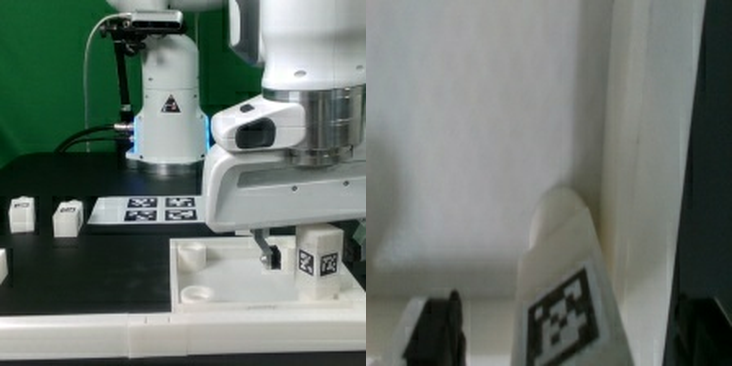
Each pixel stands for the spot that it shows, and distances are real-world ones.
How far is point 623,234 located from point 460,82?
0.080 m

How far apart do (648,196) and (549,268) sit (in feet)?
0.141

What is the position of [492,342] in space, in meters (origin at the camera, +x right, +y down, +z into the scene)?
(-0.026, 0.040, 0.113)

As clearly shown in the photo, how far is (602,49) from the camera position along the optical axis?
0.383 feet

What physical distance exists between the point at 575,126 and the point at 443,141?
61mm

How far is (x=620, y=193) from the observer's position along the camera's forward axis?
0.102 meters

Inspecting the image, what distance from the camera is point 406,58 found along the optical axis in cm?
11.2

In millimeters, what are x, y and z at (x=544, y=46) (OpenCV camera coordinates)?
(-3, -34, 115)

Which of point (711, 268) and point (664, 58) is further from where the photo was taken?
point (711, 268)

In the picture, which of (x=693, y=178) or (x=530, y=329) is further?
(x=693, y=178)

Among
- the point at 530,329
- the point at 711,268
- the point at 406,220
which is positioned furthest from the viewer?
the point at 711,268

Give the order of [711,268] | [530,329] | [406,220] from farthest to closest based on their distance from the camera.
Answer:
1. [711,268]
2. [406,220]
3. [530,329]

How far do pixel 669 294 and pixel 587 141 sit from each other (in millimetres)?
52

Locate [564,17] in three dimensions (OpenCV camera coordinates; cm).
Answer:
(0.6, -4.0, 11.4)

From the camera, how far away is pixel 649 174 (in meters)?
0.102

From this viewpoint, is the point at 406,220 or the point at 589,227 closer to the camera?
the point at 589,227

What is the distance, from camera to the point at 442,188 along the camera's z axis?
0.122 metres

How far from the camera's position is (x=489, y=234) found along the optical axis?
127 millimetres

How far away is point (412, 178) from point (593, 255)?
87 millimetres

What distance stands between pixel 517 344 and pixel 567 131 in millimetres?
63

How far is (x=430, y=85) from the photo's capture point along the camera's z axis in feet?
0.375

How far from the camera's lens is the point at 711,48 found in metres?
0.124

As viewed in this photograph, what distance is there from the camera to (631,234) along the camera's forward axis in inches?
4.15
